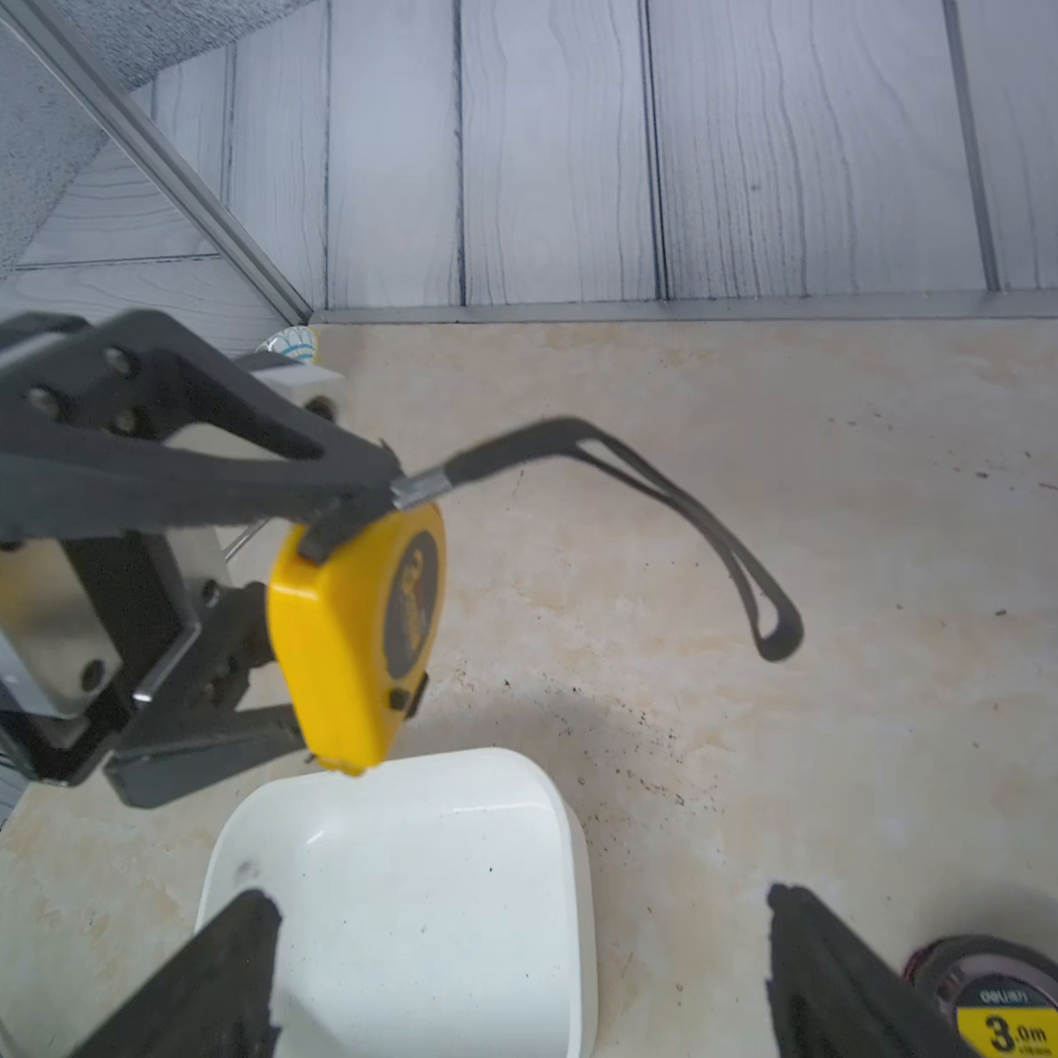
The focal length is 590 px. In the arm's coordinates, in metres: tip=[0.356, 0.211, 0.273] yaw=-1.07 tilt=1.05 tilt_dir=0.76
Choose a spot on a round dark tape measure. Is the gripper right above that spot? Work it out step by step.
Round dark tape measure: pixel (1023, 1011)
Where the gripper would land: (739, 926)
Error right in the image ≈ 0.102 m
Error up in the image ≈ -0.025 m
Image right, in the arm's axes = (cos(yaw), sin(yaw)) = (cos(-1.07), sin(-1.07)) = (0.480, -0.877)
Image up, in the arm's axes = (-sin(yaw), cos(yaw)) = (0.877, 0.480)
Move = error right × image right + error up × image up = 0.102 × (0.480, -0.877) + (-0.025) × (0.877, 0.480) = (0.027, -0.101) m
Goal = tip + move = (0.356, 0.211) + (0.027, -0.101) = (0.383, 0.110) m
Distance to move = √(0.027² + (-0.101)²) = 0.105 m
Lined up (within 0.02 m)? 0.105 ≥ 0.02, so no
